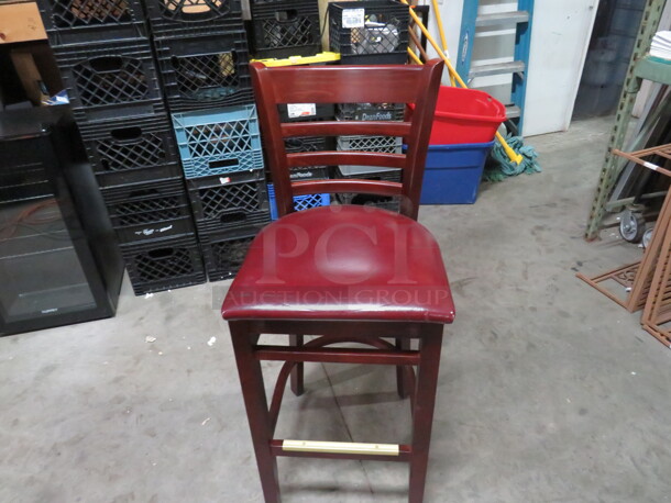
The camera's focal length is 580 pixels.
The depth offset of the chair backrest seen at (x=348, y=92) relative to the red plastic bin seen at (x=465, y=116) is -0.98 metres.
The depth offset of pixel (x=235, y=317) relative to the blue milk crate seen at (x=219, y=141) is -0.79 metres.
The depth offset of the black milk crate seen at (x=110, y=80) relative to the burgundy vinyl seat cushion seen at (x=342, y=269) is 0.56 metres.
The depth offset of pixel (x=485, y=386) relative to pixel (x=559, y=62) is -1.40 metres.
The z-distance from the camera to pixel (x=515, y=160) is 2.88 metres.
